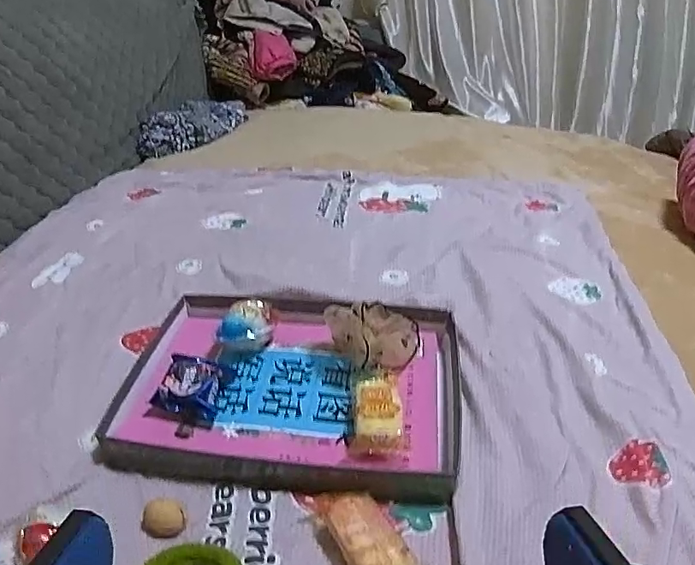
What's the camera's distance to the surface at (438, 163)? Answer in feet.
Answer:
approximately 3.8 ft
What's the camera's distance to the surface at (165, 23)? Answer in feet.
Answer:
approximately 4.8 ft
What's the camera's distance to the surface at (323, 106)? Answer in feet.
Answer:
approximately 6.1 ft
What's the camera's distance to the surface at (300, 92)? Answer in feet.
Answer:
approximately 6.2 ft
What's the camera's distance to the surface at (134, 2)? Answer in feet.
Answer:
approximately 4.3 ft
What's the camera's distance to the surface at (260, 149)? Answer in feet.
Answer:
approximately 4.2 ft
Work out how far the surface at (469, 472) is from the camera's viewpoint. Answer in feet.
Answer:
approximately 1.3 ft
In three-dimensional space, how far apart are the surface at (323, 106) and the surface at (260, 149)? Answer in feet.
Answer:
approximately 2.2 ft
